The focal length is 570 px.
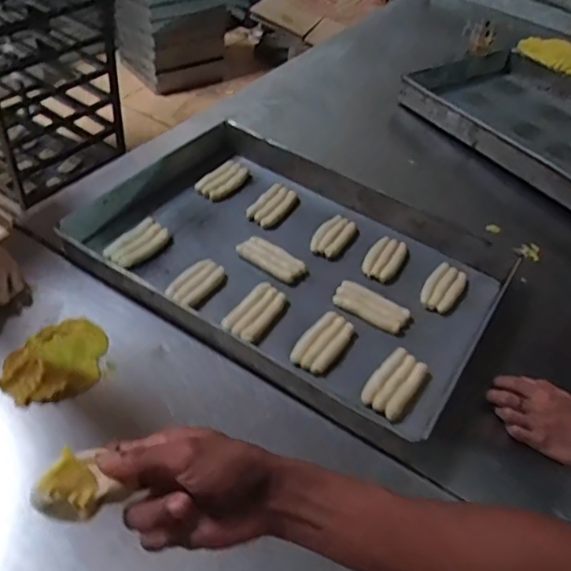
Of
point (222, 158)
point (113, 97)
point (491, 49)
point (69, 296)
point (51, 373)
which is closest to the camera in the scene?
point (51, 373)

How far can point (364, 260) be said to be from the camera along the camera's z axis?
940 millimetres

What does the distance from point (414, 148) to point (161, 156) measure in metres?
0.65

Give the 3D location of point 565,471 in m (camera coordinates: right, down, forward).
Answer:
(0.345, 0.230, 0.698)

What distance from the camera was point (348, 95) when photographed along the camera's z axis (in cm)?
171.8

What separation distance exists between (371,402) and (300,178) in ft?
1.63

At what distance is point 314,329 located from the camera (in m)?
0.81

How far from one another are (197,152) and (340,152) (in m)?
0.43

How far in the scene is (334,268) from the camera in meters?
0.92

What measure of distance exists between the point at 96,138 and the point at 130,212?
1.40 m

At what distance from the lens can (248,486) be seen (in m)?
0.40

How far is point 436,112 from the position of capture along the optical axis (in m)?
1.30

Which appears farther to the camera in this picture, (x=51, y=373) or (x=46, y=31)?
(x=46, y=31)

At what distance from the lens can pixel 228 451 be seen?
1.340 ft

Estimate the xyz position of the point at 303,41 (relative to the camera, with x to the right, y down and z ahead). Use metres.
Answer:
(0.066, -0.910, 2.107)

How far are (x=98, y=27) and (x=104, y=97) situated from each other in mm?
254

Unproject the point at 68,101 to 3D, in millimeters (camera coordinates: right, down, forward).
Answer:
(-875, -739, 2275)

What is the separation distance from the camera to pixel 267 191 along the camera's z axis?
1034mm

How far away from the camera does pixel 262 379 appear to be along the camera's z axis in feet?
2.45

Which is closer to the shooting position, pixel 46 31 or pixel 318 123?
pixel 318 123

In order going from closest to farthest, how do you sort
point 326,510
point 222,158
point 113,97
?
point 326,510 → point 222,158 → point 113,97

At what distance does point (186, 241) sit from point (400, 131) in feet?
2.33

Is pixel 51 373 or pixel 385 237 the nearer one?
pixel 51 373
